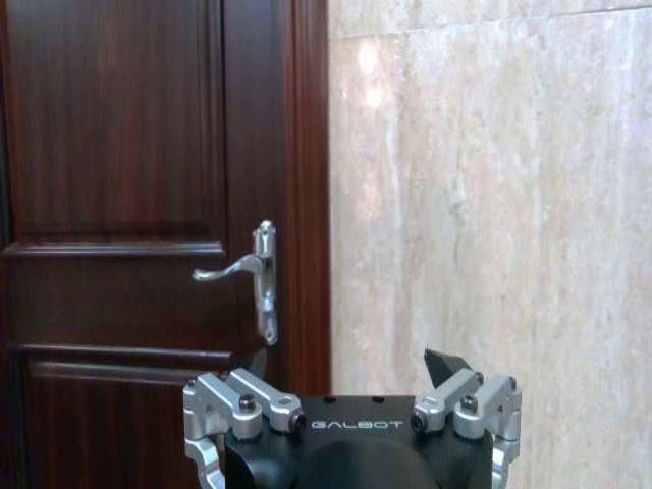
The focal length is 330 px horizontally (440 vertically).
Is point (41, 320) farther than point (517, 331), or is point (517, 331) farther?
point (41, 320)

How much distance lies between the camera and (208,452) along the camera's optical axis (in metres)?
0.148

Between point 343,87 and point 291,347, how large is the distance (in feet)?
0.815

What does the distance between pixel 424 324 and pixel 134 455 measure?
0.549m

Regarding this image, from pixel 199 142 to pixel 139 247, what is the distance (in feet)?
0.570

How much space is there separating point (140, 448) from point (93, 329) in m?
0.181

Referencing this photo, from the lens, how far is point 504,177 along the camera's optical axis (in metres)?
0.381

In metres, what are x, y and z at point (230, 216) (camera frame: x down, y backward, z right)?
(-0.041, -0.534, -0.161)

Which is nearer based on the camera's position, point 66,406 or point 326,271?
point 326,271

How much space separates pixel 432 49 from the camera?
386 mm

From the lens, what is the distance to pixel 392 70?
1.295 feet

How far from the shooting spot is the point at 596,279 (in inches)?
14.65

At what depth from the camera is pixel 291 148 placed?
40.2 centimetres

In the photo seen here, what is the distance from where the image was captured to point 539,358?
0.387m

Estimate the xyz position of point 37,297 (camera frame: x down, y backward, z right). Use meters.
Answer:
(0.066, -0.607, -0.541)

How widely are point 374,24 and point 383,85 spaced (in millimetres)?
54

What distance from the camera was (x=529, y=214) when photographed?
379 mm

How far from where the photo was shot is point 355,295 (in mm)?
417

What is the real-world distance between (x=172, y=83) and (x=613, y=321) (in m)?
0.656

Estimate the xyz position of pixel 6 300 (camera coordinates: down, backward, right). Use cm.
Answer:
(7.0, -61.9, -60.7)

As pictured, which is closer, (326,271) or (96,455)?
(326,271)
